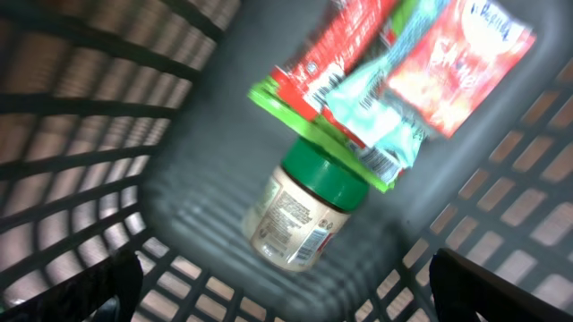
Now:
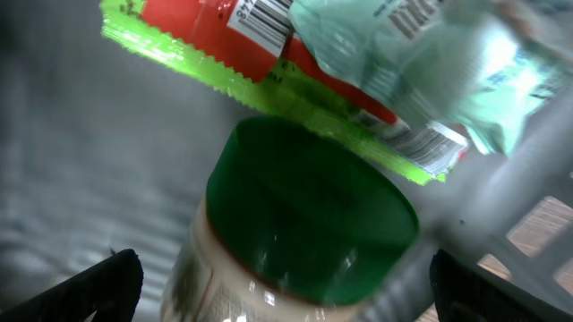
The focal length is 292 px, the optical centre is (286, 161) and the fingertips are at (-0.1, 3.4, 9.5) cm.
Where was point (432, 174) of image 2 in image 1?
[386, 182]
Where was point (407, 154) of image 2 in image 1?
[372, 167]
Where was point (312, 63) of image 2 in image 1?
[331, 116]
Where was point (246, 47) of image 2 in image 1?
[308, 107]
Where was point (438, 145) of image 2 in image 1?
[386, 163]
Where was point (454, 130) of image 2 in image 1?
[392, 155]
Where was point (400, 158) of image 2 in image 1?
[370, 171]
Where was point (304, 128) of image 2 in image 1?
[324, 149]
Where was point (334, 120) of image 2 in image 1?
[338, 146]
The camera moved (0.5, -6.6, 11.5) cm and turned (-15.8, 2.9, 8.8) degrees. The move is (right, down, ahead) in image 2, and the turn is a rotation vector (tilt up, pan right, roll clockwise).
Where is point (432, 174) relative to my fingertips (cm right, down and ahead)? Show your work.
Match in image 1: (386, 182)
Lens distortion: small
Without the rotation = (386, 182) rotated by (15.8, -2.9, -8.8) degrees = (368, 86)
Shift in y = 86 - 174 = -88 px
Pixels from centre = 86 - 161 = -75 px
Depth = (focal length * move down - pixels from centre * move ahead) / shift = (292 * (-6.6) - (-75) * 11.5) / (-88) = (-1927.2 - (-862.5)) / (-88) = -1064.7 / (-88) = 12.1 cm
Right of the camera = (x - centre x) * depth / focal length = (432 - 286) * 12.1 / 292 = 6.0 cm
Down from the camera = (y - centre y) * depth / focal length = (174 - 161) * 12.1 / 292 = 0.5 cm
From the fingertips = (right, down, depth) - fingertips = (6.0, 0.5, 12.1) - (-0.1, 3.4, 9.5) = (6.1, -2.9, 2.6) cm
Between the fingers? no
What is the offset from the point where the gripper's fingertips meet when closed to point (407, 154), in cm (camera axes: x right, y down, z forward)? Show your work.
Match in image 1: (372, 167)
Lens distortion: small
Without the rotation = (372, 167) rotated by (15.8, -2.9, -8.8) degrees = (353, 73)
Shift in y = 73 - 154 = -81 px
Pixels from centre = 73 - 161 = -88 px
Depth = (focal length * move down - pixels from centre * move ahead) / shift = (292 * (-6.6) - (-88) * 11.5) / (-81) = (-1927.2 - (-1012)) / (-81) = -915.2 / (-81) = 11.3 cm
Right of the camera = (x - centre x) * depth / focal length = (407 - 286) * 11.3 / 292 = 4.7 cm
Down from the camera = (y - centre y) * depth / focal length = (154 - 161) * 11.3 / 292 = -0.3 cm
From the fingertips = (right, down, depth) - fingertips = (4.7, -0.3, 11.3) - (-0.1, 3.4, 9.5) = (4.8, -3.7, 1.8) cm
Between the fingers? no
